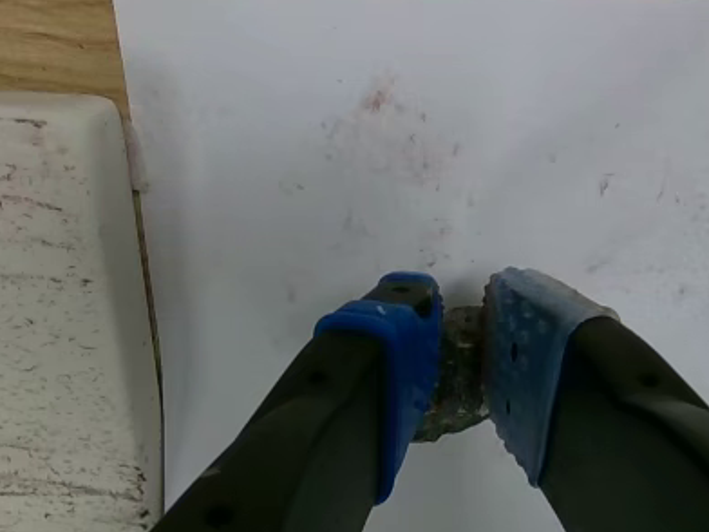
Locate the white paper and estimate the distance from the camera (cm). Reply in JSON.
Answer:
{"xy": [666, 131], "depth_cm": 11.3}

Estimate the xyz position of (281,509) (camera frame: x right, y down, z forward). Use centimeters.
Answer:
(-0.9, 2.9, 8.3)

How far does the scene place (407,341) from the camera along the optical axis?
0.416 ft

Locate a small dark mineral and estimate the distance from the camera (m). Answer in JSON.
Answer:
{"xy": [453, 379], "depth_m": 0.153}

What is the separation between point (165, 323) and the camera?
0.448 feet

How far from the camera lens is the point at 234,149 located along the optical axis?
12.2 centimetres

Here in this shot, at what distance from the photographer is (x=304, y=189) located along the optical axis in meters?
0.12

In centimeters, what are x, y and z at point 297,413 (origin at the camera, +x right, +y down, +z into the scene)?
(-0.8, 2.1, 10.1)

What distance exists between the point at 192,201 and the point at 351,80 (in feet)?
0.12

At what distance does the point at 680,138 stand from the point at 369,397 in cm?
6.6

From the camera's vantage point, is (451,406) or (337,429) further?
(451,406)

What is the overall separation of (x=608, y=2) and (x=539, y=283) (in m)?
0.05

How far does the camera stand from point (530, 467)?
13.5 centimetres

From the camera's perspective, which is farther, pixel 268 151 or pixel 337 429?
pixel 268 151

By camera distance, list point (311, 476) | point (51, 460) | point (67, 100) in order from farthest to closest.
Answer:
point (51, 460) → point (67, 100) → point (311, 476)

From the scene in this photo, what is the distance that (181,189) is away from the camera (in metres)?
0.13

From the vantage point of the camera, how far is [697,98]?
0.11 metres

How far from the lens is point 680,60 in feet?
0.36

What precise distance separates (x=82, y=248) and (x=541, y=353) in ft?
0.26
